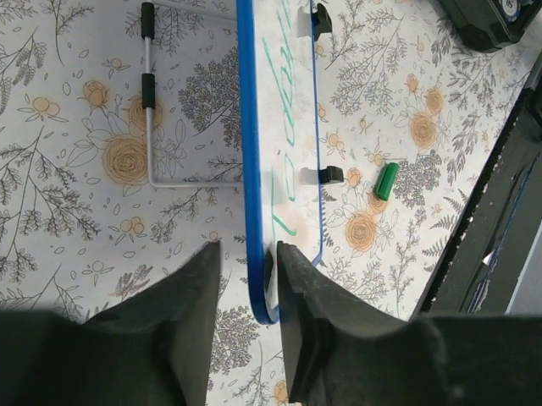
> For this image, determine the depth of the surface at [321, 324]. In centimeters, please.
7.3cm
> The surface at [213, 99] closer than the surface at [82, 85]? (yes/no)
no
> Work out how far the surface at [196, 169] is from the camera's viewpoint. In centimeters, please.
30.6cm
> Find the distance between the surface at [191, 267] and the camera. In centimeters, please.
11.4cm
